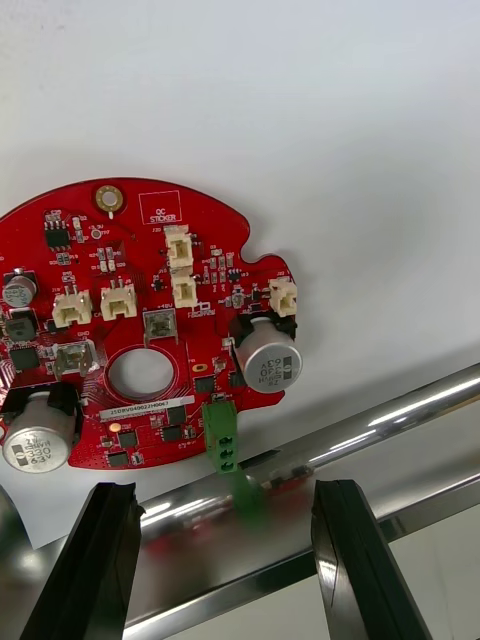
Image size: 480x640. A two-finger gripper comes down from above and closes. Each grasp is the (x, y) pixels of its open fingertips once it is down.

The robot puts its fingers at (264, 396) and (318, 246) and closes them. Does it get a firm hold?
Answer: Yes

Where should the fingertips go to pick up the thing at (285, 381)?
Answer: [[162, 336], [354, 329]]

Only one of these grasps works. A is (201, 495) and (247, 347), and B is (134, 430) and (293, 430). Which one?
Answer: B

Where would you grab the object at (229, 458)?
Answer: [[167, 434], [265, 423]]

